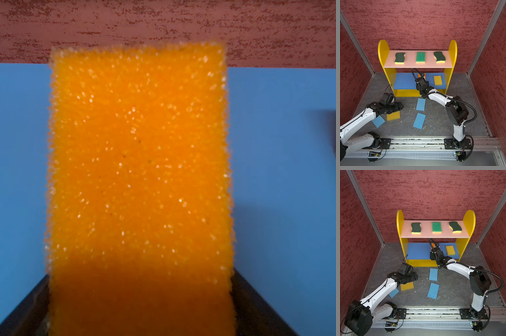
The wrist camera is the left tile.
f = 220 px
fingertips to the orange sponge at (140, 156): 5.5 cm
